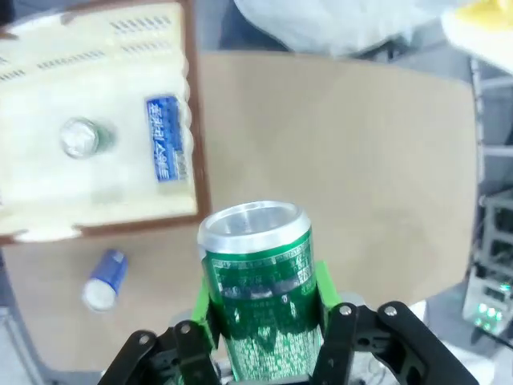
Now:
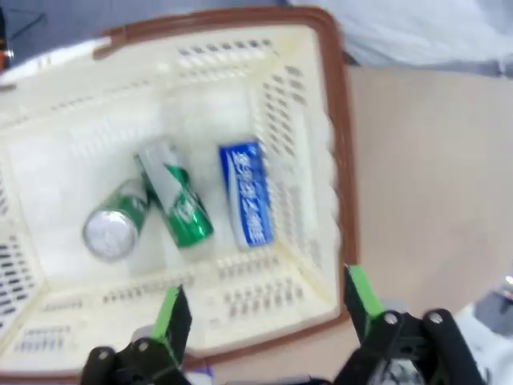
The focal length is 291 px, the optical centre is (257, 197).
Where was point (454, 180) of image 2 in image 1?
[374, 163]
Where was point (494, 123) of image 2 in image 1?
[427, 119]
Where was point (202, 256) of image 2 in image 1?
[125, 191]
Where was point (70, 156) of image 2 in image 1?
[44, 104]
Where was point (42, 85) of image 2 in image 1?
[32, 39]
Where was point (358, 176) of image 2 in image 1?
[267, 144]
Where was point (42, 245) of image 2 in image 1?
[10, 172]
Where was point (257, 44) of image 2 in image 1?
[159, 21]
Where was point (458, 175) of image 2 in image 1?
[379, 160]
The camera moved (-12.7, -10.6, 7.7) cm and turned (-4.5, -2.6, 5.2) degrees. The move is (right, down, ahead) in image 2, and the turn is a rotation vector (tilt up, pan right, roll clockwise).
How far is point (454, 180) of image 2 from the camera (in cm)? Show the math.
Match in image 1: (374, 163)
Lens distortion: too large to triangulate
Depth by eye ≈ 49.0 cm
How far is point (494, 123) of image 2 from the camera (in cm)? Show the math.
Match in image 1: (427, 119)
Lens distortion: too large to triangulate
Depth by eye ≈ 49.7 cm
